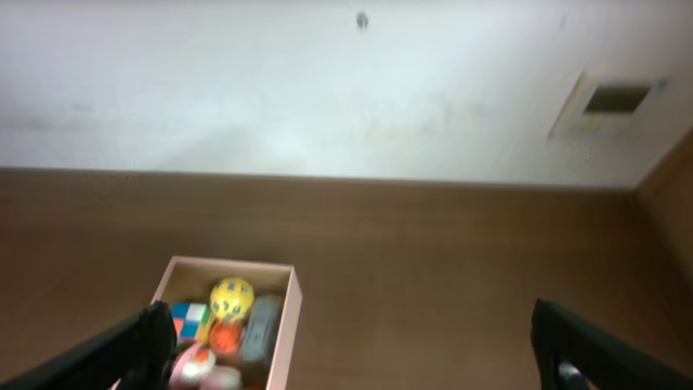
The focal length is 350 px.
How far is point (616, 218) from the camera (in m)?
0.674
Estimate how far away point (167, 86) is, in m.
0.610
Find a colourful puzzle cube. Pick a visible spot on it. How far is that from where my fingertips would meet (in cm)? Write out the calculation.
Where the fingertips would meet: pixel (342, 323), depth ≈ 9.5 cm
Colourful puzzle cube: pixel (191, 314), depth ≈ 51.6 cm
Forward = object depth − fingertip depth = 51.6 − 9.5 = 42.1 cm
Right of the fingertips ≈ -22.5 cm
Down from the fingertips ≈ 14.3 cm
Distance = √(forward² + right² + down²) = √(42.1² + (-22.5)² + 14.3²) = 49.8 cm
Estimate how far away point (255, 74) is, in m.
0.581
